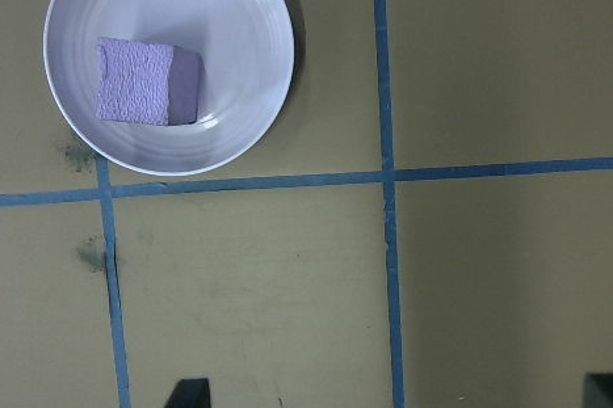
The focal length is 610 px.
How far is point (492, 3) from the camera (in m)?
0.49
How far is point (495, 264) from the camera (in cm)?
51.5
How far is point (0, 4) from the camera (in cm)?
50.4
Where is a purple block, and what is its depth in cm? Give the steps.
Position in the image: (150, 81)
Endpoints: (99, 78), (199, 87)
Size in the image = √((199 - 99)² + (87 - 78)²) = 100 px
Physical size ≈ 7.8 cm
Depth = focal length × physical size / size in the image = 610 × 7.8 / 100 = 47.6 cm
